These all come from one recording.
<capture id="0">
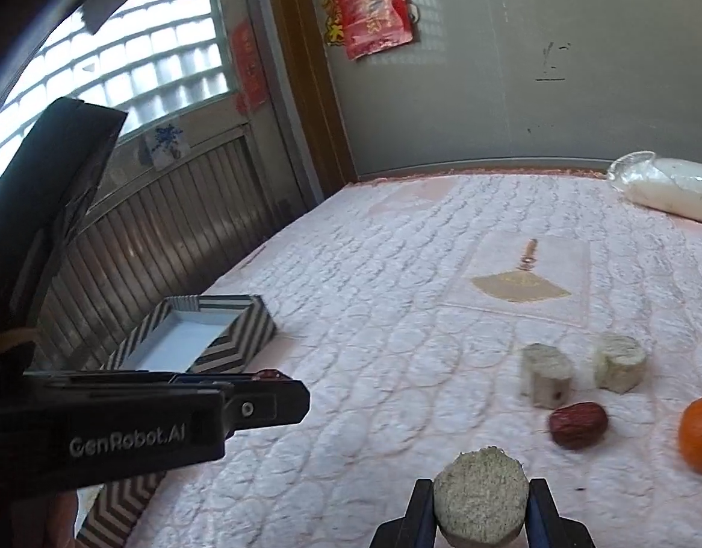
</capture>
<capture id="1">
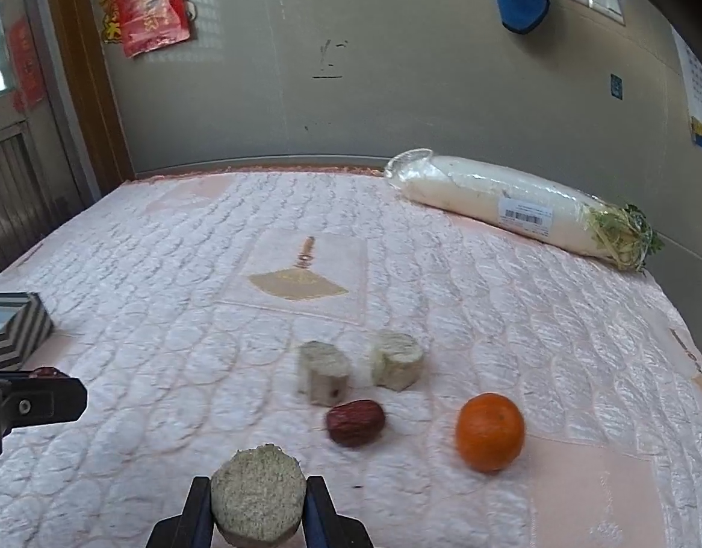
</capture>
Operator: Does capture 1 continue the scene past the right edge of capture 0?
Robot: yes
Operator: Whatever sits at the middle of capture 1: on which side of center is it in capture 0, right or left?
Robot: right
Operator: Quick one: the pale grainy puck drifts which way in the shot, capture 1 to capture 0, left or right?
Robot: right
